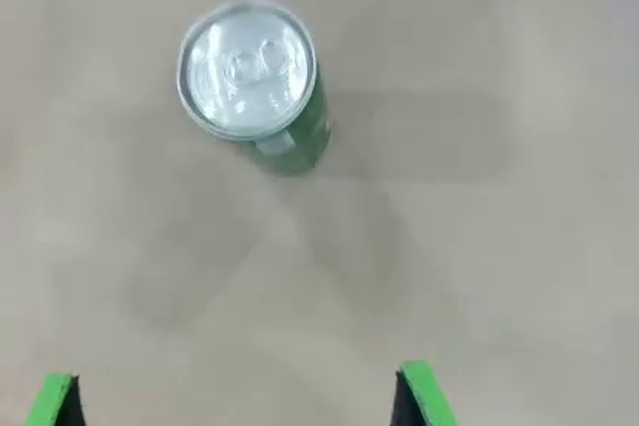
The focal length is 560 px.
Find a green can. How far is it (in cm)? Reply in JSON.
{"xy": [249, 79], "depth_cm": 19.9}
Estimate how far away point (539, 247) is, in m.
0.29
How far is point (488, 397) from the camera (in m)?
0.29
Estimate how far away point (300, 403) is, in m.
0.32
